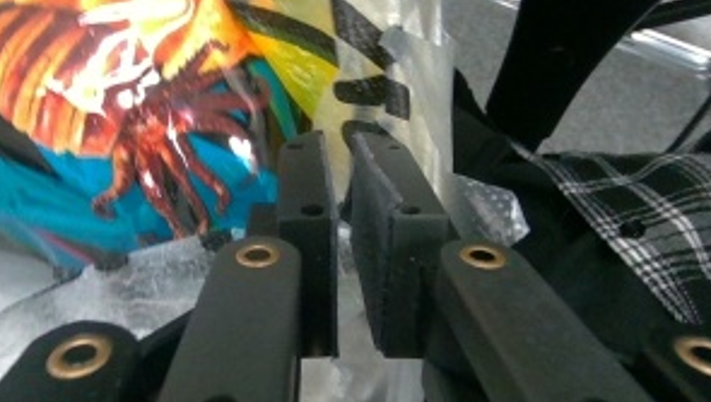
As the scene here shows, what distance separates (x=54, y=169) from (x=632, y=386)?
5.76 inches

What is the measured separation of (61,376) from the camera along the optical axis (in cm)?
5.5

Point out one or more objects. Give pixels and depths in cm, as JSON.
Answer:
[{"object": "packet", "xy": [32, 83], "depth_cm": 14.0}, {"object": "plaid garment", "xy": [707, 191], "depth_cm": 28.5}]

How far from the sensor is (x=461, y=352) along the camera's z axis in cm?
7.6

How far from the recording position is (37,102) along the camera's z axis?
13.9 centimetres

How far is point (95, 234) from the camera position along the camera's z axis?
0.152 meters

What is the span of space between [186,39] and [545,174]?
221 mm

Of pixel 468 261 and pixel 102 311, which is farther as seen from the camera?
pixel 102 311

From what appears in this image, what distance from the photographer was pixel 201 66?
150 millimetres

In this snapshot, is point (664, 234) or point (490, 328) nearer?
point (490, 328)

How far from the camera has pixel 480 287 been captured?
0.072 meters

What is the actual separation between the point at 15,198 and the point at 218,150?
62mm

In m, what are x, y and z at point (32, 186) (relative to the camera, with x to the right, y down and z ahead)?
(-0.095, -0.004, 0.144)

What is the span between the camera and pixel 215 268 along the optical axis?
0.074 meters

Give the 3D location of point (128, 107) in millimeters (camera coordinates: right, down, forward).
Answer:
(-65, -27, 144)

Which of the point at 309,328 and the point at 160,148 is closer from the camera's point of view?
the point at 309,328

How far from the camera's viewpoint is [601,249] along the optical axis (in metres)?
0.275

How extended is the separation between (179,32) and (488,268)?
0.118 m
